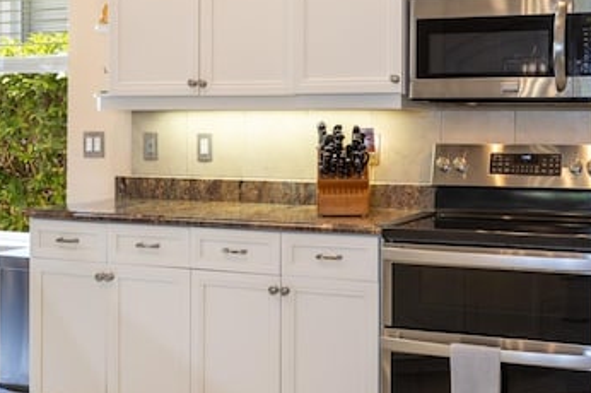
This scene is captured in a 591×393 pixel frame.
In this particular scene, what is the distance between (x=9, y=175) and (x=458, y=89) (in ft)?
8.71

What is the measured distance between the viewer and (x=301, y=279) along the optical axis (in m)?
3.10

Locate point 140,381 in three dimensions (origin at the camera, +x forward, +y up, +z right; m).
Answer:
(3.43, -0.70, -0.58)

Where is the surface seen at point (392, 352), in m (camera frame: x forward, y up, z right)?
(2.93, -0.52, 0.33)

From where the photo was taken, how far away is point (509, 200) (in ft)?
10.6

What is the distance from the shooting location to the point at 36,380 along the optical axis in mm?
3664

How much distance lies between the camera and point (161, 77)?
366 centimetres

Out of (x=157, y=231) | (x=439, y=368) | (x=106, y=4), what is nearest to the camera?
(x=439, y=368)

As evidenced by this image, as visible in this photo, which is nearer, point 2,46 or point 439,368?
point 439,368

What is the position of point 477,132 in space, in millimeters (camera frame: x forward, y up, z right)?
(3357, 252, 720)

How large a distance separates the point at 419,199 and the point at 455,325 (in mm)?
778

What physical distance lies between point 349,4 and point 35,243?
1.59m

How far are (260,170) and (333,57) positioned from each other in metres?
0.77

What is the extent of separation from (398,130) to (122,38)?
124 cm

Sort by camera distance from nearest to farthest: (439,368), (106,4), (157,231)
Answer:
1. (439,368)
2. (157,231)
3. (106,4)

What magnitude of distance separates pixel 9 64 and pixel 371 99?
217 cm

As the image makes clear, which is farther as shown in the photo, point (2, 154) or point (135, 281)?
point (2, 154)

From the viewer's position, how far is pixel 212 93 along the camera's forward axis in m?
3.55

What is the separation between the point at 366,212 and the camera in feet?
10.8

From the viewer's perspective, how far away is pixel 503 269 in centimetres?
273

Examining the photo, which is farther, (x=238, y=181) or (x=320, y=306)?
(x=238, y=181)

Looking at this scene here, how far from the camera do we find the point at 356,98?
10.6 feet

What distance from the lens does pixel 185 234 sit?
3.30 meters
